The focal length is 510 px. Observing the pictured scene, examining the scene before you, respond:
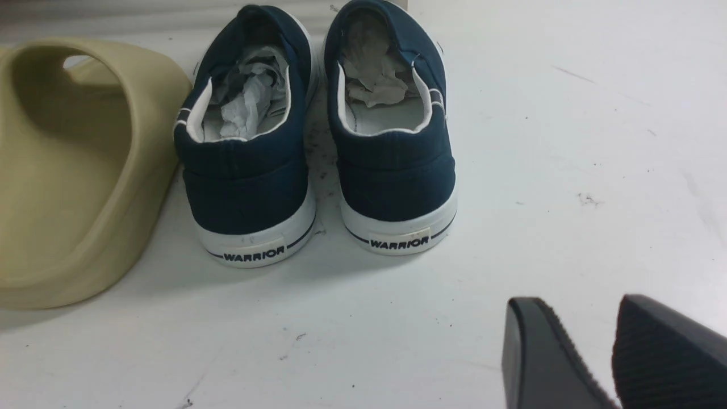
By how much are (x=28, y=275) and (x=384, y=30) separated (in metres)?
0.250

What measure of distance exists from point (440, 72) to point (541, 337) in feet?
0.889

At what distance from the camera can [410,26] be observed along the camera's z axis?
336mm

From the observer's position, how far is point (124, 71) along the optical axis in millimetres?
326

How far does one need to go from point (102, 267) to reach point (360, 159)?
0.147 metres

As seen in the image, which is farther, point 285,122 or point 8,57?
point 8,57

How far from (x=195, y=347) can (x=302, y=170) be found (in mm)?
106

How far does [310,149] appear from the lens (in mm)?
363

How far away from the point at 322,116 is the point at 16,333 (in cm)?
23.6

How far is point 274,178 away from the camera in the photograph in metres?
0.256

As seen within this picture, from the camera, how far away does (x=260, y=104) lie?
1.089 ft

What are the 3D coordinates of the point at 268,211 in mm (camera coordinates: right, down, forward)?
(-49, 1, 264)

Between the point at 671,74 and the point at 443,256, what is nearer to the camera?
the point at 443,256

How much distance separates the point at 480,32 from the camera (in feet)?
1.567

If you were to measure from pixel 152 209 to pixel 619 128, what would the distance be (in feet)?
1.024

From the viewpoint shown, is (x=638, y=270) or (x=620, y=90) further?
(x=620, y=90)

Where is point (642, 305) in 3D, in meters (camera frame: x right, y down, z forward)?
(0.060, 0.021, 0.111)

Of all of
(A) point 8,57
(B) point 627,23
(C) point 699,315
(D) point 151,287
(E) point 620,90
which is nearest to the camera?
(C) point 699,315

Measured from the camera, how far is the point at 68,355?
0.252m

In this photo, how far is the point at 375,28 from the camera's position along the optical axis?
34.3 cm

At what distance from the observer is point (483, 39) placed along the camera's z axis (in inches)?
18.42

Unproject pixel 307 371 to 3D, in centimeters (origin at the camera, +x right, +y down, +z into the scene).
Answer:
(-2.6, 7.5, 23.8)

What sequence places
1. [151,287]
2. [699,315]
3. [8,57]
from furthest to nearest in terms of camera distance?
[8,57], [151,287], [699,315]
